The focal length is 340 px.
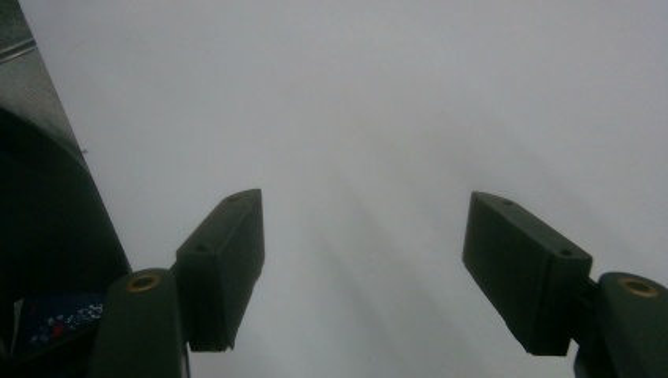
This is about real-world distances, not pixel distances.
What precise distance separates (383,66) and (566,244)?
19.1cm

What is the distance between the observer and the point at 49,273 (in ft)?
0.625

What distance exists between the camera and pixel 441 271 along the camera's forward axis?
178 millimetres

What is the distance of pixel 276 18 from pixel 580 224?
242 mm

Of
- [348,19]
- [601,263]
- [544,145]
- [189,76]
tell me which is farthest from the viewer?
[348,19]

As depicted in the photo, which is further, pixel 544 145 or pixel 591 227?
pixel 544 145

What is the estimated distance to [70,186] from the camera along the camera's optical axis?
0.681 feet

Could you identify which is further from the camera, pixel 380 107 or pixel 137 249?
pixel 380 107

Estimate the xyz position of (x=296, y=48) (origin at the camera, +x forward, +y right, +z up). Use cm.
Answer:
(24.3, -2.6, 10.0)

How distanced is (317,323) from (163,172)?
12.6 centimetres

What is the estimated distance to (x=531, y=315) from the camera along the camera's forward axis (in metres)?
0.073

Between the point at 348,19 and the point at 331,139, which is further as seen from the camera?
the point at 348,19

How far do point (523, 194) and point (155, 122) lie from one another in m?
0.230

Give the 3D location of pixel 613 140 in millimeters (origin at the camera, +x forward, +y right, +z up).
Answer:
(211, 174, 30)

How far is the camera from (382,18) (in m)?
0.256

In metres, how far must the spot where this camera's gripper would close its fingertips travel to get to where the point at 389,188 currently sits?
0.089

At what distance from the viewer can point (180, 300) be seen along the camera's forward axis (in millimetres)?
69

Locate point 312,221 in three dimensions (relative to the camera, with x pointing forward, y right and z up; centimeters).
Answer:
(19.0, -1.1, -1.8)

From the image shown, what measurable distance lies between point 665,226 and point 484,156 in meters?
0.102

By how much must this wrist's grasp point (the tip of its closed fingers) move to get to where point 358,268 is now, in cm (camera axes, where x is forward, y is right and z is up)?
(6.7, 0.4, -3.5)

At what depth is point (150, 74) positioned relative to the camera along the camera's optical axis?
0.235 metres

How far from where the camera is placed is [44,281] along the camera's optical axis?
18.9cm

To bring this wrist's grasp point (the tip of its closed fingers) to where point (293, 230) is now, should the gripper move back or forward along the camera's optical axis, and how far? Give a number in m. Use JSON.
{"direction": "forward", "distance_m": 0.075}

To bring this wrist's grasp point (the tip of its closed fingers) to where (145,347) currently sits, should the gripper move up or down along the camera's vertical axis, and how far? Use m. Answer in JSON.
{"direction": "down", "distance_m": 0.017}

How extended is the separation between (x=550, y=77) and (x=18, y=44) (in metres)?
0.382

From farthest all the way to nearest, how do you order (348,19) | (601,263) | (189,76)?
1. (348,19)
2. (189,76)
3. (601,263)

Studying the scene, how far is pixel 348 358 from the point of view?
161 mm
